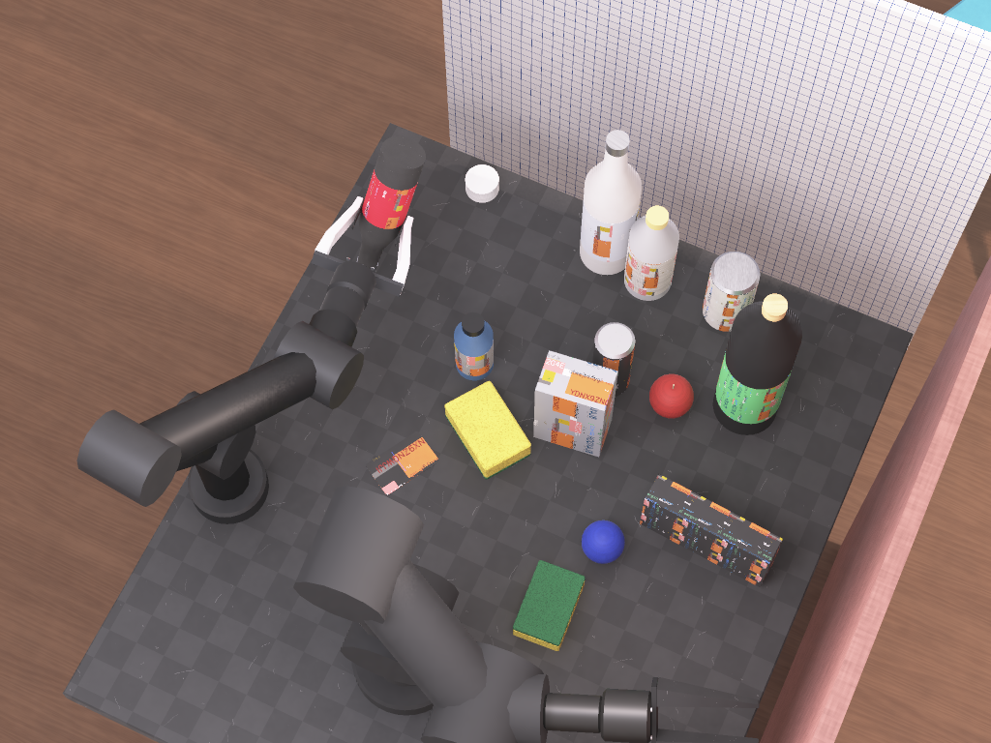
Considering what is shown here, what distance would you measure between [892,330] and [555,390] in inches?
20.73

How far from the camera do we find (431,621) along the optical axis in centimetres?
198.4

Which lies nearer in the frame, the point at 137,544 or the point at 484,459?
the point at 484,459

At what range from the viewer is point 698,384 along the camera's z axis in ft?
8.212

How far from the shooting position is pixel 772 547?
2301mm

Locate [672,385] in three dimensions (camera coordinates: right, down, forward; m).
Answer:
(0.237, 0.019, 2.442)

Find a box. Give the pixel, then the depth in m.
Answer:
(709, 530), 2.311 m

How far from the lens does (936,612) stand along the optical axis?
3283 millimetres

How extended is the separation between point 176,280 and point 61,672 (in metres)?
0.798

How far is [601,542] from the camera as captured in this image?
2353 mm

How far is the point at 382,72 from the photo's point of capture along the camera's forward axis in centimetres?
376.2

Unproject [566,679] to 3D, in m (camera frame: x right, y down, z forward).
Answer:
(0.091, 0.395, 2.336)

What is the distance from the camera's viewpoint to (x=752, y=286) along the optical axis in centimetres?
242.9

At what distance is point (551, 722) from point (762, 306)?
57.1 cm

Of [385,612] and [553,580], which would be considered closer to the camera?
[385,612]

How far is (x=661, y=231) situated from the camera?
2415 millimetres

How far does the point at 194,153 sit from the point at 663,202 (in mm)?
1165

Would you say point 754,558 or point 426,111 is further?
point 426,111

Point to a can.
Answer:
(730,288)
